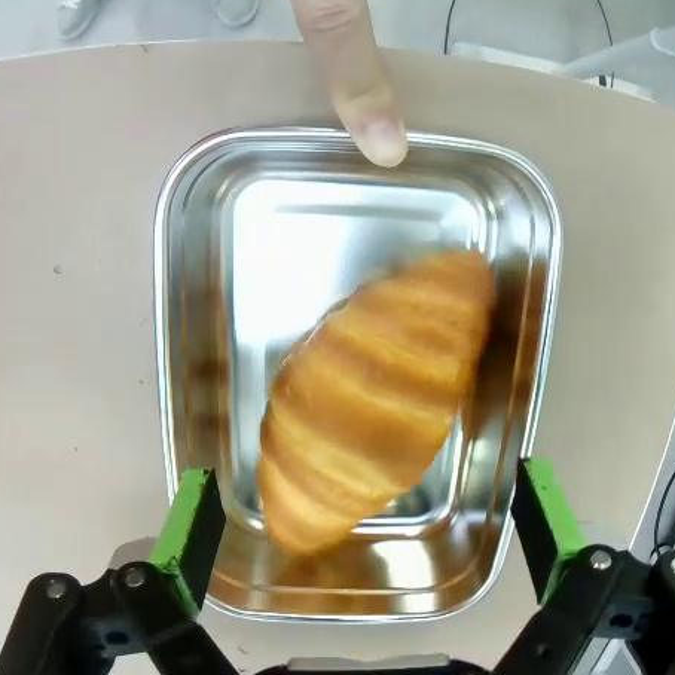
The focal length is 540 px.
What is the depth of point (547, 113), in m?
0.200
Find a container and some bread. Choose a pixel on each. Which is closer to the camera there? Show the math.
Container: at (277, 217), depth: about 20.9 cm
Bread: at (370, 391), depth: about 17.0 cm
Comparison: 17.0 < 20.9
Closer: bread
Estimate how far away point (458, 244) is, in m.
0.214
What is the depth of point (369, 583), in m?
0.215
